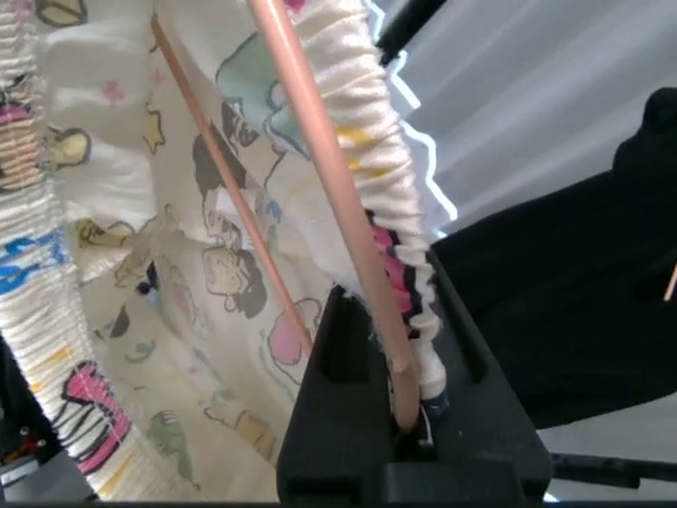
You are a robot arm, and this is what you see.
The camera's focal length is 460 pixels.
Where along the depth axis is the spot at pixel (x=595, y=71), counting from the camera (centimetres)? 103.2 cm.
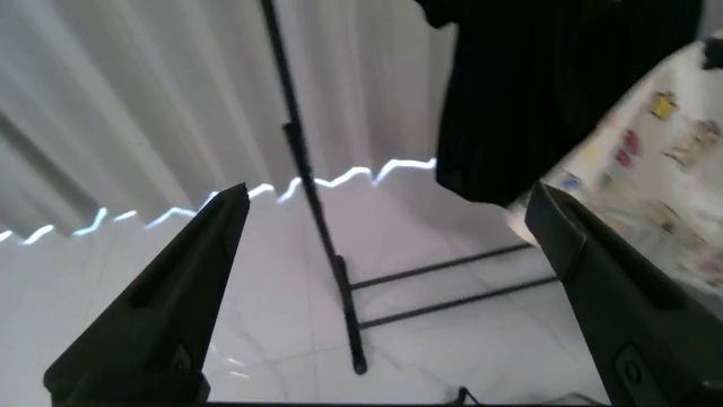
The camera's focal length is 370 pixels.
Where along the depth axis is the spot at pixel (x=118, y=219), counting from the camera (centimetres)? 148.4 cm.
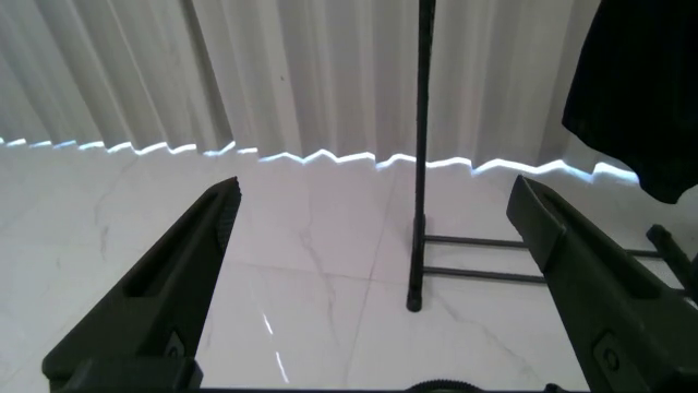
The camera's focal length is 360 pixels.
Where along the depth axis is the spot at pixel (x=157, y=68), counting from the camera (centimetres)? 155.8 cm.
